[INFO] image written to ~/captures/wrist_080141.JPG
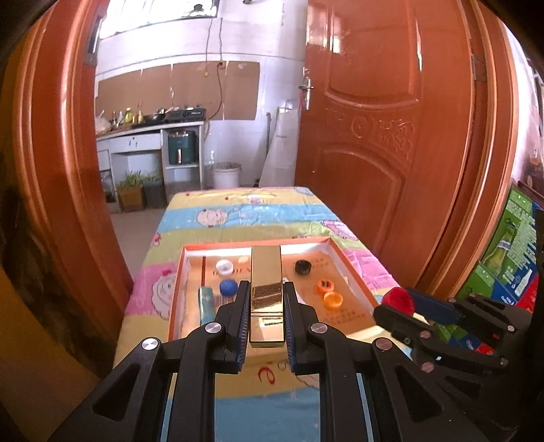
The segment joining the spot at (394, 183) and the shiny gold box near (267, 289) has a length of 703 mm.
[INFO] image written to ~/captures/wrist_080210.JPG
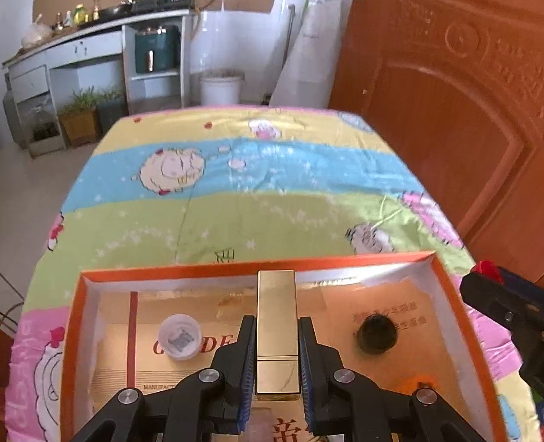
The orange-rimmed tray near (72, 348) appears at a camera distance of 124 mm.
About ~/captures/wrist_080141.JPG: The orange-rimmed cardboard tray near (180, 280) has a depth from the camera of 312 mm.
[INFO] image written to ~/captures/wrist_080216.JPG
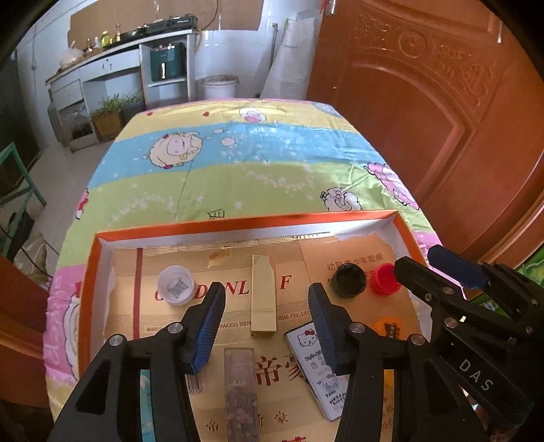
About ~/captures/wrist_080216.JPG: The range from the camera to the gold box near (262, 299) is 148 mm.
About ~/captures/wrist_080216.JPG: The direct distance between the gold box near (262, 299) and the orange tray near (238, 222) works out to 63 mm.
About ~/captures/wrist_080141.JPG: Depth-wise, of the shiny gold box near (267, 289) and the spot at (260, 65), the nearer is the shiny gold box near (267, 289).
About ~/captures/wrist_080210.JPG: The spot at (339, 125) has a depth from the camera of 463 mm.
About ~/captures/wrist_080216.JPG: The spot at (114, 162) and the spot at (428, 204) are 726 mm apart.
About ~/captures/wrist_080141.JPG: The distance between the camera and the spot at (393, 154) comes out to 592 mm.
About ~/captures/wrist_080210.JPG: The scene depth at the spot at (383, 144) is 442 mm.
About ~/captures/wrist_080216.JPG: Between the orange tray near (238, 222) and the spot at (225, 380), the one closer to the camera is the spot at (225, 380).
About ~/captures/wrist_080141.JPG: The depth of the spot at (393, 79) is 476 mm.
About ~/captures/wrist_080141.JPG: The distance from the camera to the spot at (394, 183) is 622 mm.
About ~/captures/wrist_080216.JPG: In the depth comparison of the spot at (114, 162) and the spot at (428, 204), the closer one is the spot at (114, 162).
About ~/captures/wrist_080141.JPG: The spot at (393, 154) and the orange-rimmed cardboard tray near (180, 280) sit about 725 mm from each other.
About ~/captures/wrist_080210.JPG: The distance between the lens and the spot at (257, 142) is 373 mm.
